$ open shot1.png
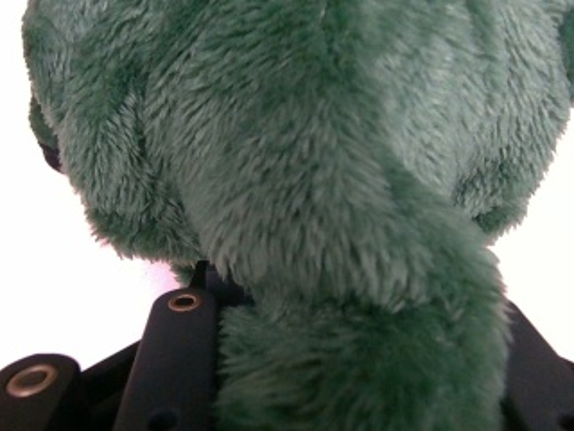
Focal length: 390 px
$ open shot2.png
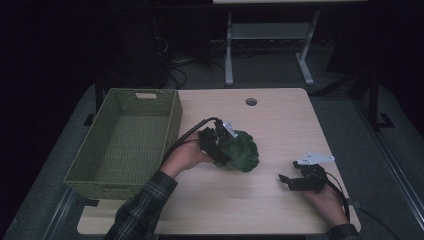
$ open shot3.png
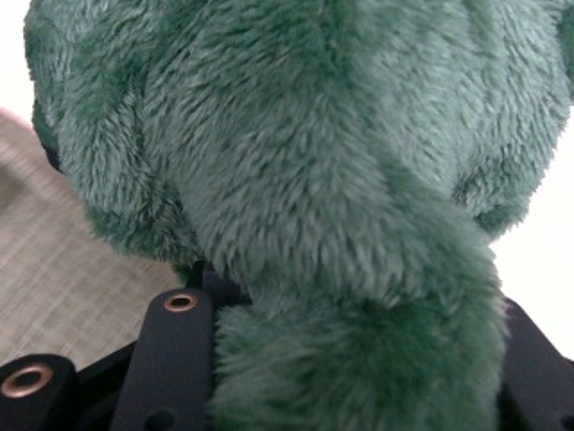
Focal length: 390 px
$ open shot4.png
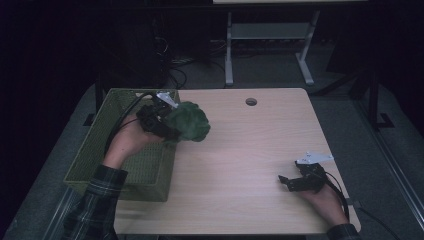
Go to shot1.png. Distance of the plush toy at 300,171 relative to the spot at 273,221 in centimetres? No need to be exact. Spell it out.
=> One centimetre
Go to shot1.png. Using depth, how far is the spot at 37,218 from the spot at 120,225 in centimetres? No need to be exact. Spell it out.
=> Fourteen centimetres
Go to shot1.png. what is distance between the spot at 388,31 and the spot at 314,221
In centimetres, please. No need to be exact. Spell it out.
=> Four centimetres
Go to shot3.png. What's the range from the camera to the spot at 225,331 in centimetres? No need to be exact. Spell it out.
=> Seven centimetres
